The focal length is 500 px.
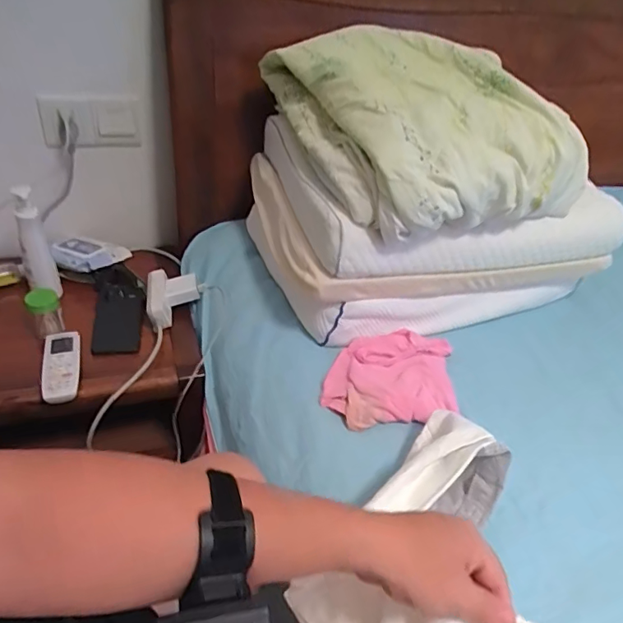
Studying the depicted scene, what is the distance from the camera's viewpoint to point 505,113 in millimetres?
739

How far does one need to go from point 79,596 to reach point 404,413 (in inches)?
19.04

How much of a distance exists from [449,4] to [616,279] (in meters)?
0.660

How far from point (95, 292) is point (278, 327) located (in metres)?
0.364

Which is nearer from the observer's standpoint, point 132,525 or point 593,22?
point 132,525

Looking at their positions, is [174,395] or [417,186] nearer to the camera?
[417,186]

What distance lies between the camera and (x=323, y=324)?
2.576ft

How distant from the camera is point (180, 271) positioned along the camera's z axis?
98.2cm

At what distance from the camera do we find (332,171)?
0.704 m

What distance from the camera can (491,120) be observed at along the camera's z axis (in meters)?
0.720

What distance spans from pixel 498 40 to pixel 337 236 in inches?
28.04

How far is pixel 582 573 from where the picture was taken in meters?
0.563

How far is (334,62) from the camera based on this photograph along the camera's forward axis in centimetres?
76.9

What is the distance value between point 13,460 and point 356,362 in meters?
0.529

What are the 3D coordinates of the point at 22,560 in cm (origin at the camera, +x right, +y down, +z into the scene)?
(-15.4, 13.2, 26.7)

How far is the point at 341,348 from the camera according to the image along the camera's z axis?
79.1cm

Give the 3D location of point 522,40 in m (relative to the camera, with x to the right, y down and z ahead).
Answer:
(0.460, -0.590, 1.093)

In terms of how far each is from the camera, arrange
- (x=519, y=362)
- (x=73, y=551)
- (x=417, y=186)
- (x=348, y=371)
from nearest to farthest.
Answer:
(x=73, y=551), (x=417, y=186), (x=348, y=371), (x=519, y=362)

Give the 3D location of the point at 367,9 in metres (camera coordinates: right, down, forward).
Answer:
(0.112, -0.602, 1.000)

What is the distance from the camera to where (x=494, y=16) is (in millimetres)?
1047

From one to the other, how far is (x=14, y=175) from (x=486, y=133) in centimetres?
84.7

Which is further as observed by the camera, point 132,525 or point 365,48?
point 365,48

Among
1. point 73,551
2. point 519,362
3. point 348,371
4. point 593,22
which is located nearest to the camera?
point 73,551
